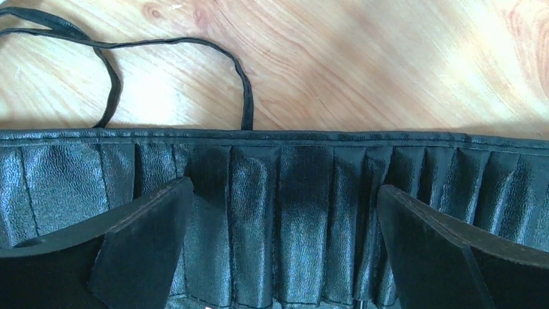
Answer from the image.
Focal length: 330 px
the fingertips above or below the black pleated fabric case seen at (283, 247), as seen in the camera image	above
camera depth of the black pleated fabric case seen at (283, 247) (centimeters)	15.7
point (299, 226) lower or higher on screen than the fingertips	lower
